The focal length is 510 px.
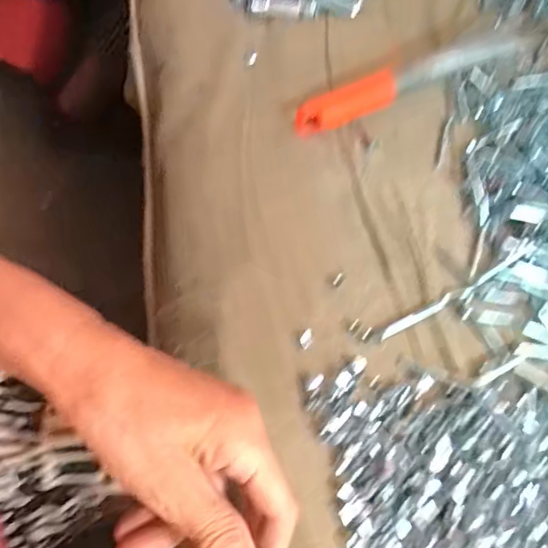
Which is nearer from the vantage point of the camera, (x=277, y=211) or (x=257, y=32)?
(x=277, y=211)

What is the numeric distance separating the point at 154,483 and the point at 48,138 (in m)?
1.05

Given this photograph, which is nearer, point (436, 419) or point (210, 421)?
point (210, 421)

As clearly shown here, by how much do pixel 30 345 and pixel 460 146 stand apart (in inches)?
14.91

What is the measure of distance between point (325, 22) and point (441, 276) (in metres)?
0.29

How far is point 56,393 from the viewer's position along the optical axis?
8.60 inches

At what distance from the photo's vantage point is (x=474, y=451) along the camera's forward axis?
31.3 centimetres

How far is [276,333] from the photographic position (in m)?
0.35

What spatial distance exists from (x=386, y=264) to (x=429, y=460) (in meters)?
0.14

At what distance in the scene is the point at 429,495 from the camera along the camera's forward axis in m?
0.30

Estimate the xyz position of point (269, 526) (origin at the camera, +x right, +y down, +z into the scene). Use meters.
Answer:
(-0.002, 0.118, 0.237)

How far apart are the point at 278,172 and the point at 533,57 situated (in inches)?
12.62

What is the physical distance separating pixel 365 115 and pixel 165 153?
17.1 cm

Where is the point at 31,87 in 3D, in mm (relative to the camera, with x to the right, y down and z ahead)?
(-484, -372, 1016)

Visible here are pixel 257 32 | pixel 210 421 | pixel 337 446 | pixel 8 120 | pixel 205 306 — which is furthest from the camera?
pixel 8 120

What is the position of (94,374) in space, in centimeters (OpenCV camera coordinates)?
(-7.7, 4.3, 21.8)

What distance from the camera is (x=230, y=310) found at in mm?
362

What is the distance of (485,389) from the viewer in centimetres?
34.2

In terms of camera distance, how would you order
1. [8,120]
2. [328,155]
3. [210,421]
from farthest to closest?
[8,120], [328,155], [210,421]

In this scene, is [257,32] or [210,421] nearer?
[210,421]

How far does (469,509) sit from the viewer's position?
295mm

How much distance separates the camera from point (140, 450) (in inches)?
8.54

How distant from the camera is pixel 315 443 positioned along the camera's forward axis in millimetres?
324
